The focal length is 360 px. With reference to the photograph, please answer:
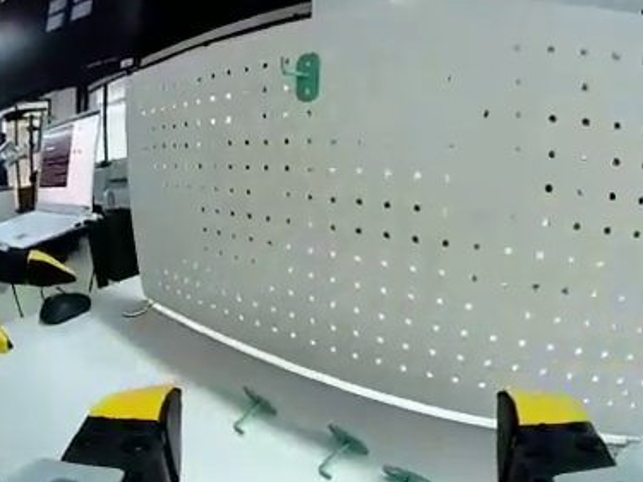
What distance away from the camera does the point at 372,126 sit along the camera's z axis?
0.286m

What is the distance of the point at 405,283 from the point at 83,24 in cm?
80.0

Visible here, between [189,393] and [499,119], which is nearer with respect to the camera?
[499,119]

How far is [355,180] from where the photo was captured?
30.6 cm

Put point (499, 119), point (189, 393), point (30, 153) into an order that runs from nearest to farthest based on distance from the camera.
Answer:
point (499, 119) → point (189, 393) → point (30, 153)

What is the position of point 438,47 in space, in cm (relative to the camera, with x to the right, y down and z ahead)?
(8.9, -14.8, 24.0)

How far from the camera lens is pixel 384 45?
261 mm

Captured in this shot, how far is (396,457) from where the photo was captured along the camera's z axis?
273 millimetres

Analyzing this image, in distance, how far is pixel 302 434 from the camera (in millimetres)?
305

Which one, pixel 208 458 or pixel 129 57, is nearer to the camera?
pixel 208 458

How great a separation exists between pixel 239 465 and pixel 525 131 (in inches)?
13.85

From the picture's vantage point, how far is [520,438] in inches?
2.82

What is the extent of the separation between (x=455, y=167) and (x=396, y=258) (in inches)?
3.61

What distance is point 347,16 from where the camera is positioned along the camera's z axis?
270mm

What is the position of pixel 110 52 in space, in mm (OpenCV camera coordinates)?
(-421, -365, 557)

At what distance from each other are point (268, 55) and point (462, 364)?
1.129 ft

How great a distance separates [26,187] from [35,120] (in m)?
0.938

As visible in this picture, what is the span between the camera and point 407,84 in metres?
0.262

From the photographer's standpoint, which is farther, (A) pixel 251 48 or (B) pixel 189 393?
(B) pixel 189 393

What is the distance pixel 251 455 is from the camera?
0.277 m

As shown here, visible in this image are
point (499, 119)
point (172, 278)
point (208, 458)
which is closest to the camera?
point (499, 119)

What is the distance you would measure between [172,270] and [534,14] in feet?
1.701

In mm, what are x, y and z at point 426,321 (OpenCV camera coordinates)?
(91, 71, 304)
